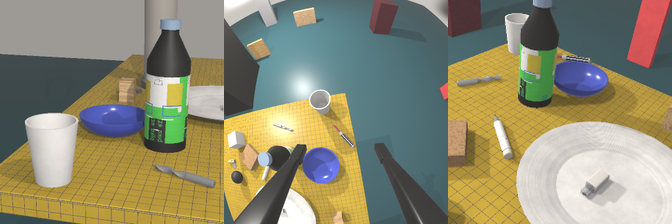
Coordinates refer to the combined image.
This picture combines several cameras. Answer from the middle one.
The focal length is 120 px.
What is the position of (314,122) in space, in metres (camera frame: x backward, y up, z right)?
(-0.418, -0.035, -0.078)

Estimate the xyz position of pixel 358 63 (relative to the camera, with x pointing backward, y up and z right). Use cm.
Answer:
(-137.0, 59.9, 27.6)

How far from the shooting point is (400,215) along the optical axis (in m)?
0.79

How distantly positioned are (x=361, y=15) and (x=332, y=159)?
2.56 metres

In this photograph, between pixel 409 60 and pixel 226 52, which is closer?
pixel 226 52

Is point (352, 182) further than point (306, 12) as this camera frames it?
No

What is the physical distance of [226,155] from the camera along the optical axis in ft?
1.24

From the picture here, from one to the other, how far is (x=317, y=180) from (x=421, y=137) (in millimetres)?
1231

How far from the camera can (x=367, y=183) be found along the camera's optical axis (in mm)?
948

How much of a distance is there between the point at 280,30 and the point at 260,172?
2.34 meters

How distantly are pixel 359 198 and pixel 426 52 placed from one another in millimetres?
2318

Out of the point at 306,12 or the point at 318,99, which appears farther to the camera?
the point at 306,12

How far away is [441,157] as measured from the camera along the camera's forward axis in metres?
0.96

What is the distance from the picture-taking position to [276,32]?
1.72m

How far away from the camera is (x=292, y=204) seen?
0.32 meters

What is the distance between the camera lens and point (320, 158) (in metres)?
0.37

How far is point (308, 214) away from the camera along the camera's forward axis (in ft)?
0.98

